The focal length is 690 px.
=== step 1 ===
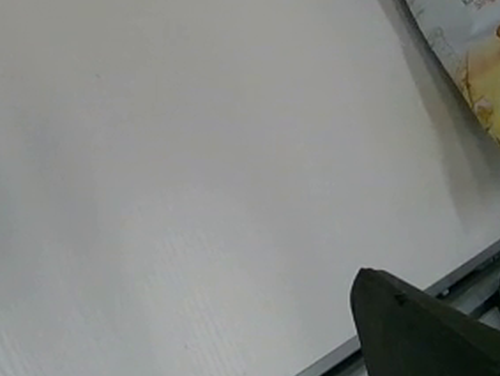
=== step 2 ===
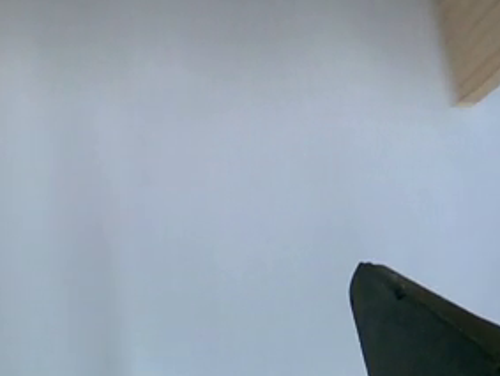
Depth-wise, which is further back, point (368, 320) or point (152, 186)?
Point (152, 186)
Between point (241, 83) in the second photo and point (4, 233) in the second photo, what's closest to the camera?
Point (4, 233) in the second photo
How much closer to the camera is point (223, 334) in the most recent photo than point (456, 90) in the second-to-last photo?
17.5 cm
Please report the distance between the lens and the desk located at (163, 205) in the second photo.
About 43.9 cm
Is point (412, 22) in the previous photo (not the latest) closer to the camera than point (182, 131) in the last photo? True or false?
False
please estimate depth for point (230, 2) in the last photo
About 50.4 cm
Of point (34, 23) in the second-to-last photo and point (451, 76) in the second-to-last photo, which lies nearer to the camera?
Point (34, 23) in the second-to-last photo
